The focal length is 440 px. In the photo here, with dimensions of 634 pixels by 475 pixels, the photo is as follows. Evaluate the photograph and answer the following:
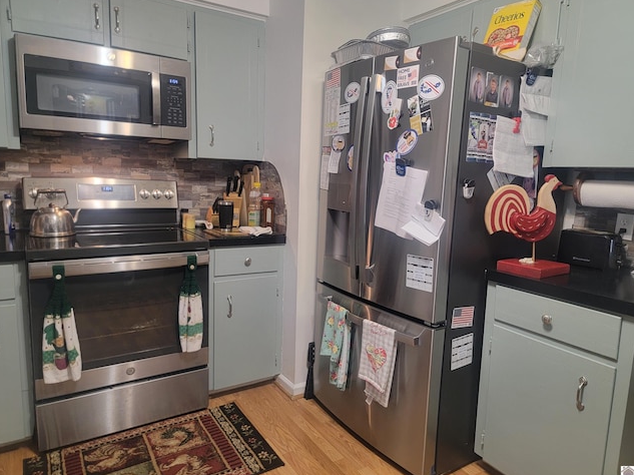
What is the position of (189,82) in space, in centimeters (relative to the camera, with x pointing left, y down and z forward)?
(70, -86, 242)

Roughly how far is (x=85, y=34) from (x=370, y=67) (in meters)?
1.43

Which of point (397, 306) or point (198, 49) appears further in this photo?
point (198, 49)

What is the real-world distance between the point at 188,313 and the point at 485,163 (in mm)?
1550

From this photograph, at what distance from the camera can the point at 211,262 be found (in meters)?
2.33

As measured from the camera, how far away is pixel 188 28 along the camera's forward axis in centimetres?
241

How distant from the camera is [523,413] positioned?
1736 millimetres

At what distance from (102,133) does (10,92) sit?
1.37ft

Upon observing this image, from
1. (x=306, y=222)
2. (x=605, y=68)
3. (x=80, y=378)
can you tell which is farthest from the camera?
(x=306, y=222)

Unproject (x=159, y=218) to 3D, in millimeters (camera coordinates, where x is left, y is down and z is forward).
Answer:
(944, -111, 2616)

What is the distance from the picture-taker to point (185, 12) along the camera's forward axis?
94.2 inches

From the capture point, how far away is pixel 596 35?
1.70 m

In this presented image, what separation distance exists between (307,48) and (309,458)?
2031mm

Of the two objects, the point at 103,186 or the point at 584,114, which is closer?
the point at 584,114

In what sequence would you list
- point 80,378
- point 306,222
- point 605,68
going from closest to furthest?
point 605,68, point 80,378, point 306,222

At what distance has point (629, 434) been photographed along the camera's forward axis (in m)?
1.45

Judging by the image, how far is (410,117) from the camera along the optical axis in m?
1.77

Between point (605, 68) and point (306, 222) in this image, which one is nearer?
point (605, 68)

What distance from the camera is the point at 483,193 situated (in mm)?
1772

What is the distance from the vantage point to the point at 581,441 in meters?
1.55

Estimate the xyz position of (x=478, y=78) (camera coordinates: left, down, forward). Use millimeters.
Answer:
(-621, -611, 1682)

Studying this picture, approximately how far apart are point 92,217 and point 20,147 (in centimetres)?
48

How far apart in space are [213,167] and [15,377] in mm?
1569
